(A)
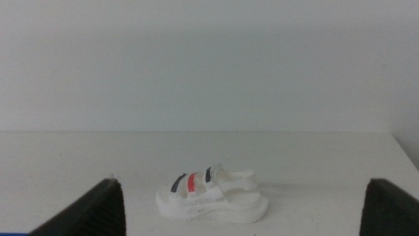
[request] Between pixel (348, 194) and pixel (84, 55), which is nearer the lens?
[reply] pixel (348, 194)
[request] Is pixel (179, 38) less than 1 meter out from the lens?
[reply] yep
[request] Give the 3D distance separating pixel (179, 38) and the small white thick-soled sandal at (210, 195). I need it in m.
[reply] 0.292
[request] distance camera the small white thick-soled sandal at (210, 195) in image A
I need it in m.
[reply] 0.434
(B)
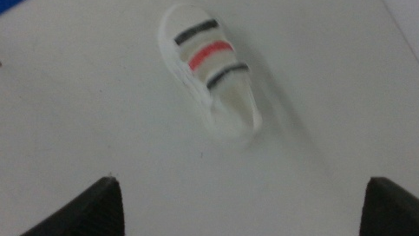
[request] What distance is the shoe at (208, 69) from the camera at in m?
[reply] 0.307
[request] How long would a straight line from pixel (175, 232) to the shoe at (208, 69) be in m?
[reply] 0.138
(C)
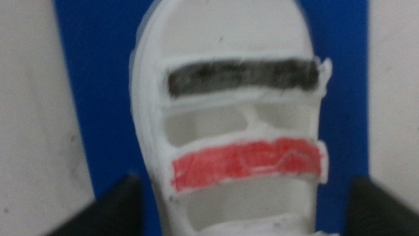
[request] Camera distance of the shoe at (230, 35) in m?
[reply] 0.117
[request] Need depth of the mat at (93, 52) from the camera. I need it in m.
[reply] 0.130
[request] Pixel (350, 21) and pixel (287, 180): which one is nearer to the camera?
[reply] pixel (287, 180)
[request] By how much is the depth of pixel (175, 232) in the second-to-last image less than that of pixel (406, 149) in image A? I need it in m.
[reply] 0.335
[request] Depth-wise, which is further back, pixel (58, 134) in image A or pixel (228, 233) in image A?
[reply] pixel (58, 134) in image A
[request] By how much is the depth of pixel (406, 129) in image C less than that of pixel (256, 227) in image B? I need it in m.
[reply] 0.205
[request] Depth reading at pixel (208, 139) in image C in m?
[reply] 0.105
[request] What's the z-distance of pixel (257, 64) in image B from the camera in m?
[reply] 0.361
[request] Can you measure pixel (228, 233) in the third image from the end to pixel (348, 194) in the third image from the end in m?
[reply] 0.166
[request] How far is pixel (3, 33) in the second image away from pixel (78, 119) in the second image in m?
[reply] 0.081
